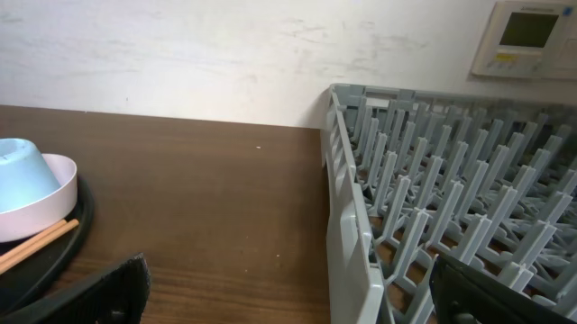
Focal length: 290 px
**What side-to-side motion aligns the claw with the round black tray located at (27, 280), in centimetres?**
24.3 cm to the left

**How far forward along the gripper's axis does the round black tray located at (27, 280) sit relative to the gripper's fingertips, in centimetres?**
12.7 cm

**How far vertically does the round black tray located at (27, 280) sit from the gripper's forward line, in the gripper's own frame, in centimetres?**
14.4 cm down

